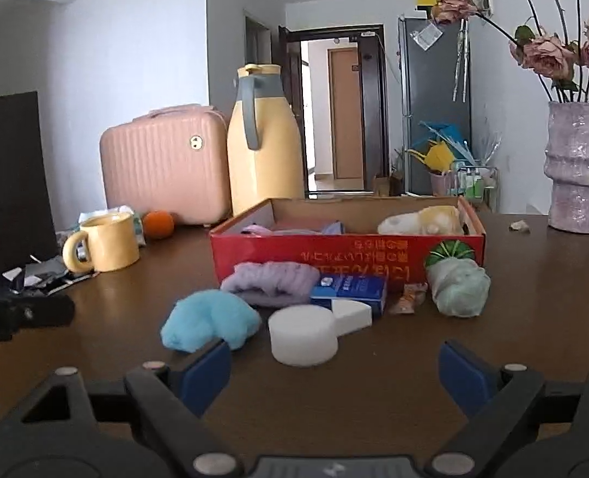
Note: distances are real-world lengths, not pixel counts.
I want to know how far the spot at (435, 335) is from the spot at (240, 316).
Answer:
0.184 m
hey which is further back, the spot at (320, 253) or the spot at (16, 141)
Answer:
the spot at (16, 141)
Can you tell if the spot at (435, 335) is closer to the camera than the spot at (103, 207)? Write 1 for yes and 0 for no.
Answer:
1
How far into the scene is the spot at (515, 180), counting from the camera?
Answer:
1.749 m
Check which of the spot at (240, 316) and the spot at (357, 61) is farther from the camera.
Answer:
the spot at (357, 61)
